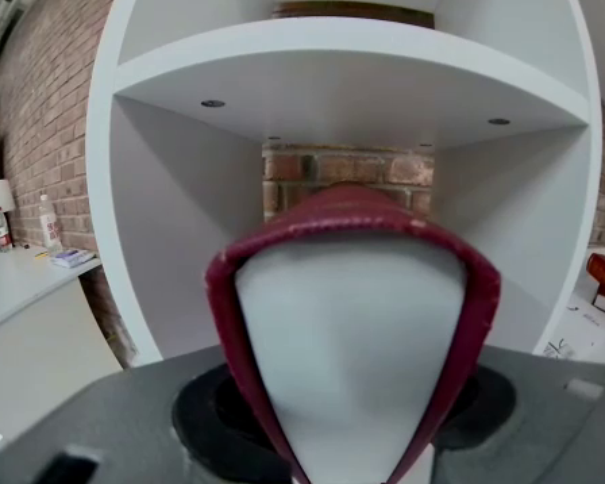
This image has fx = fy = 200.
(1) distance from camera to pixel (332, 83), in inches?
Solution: I'd estimate 3.3 in.
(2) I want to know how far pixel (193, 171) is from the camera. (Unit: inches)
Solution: Depth: 6.2 in.
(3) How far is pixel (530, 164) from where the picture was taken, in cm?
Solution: Its depth is about 8.1 cm.
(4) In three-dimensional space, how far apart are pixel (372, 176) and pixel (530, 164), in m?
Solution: Approximately 0.277 m.
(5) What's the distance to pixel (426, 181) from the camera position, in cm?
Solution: Close to 32.8 cm.
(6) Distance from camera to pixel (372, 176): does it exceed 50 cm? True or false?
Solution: False
